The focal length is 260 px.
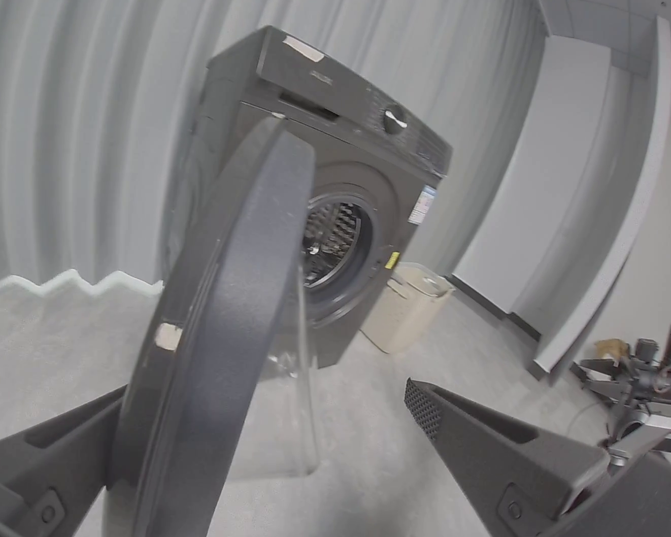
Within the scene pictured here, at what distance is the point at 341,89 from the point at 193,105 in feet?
1.782

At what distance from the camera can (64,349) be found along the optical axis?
0.475 metres

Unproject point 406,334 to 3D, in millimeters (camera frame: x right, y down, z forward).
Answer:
(330, 299, 1202)

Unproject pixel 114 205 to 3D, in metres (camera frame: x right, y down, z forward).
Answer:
(-0.741, -0.212, 0.675)

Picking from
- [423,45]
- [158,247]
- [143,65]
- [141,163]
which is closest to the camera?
[143,65]

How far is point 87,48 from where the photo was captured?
36.7 centimetres

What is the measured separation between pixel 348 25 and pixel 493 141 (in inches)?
66.41

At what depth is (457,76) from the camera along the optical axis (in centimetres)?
129.3

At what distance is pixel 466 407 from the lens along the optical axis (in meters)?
0.076

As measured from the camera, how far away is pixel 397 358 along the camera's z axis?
1.230 m

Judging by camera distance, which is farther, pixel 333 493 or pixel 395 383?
pixel 395 383

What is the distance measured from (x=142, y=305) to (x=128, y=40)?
0.884 m

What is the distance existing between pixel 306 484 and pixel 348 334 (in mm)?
471

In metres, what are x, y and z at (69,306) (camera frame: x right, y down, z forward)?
(-0.863, 0.146, 0.586)

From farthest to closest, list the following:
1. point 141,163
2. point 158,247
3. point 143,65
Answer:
point 158,247 > point 141,163 > point 143,65

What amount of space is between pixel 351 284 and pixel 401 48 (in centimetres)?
110.2

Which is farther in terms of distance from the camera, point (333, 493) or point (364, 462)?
point (364, 462)

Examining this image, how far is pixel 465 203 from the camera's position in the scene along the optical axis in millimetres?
2138

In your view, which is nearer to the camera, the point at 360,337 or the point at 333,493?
the point at 333,493

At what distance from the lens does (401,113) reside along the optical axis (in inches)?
19.16

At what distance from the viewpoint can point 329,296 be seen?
738 millimetres

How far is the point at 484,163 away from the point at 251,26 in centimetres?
205.6

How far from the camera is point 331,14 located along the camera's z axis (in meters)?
0.715
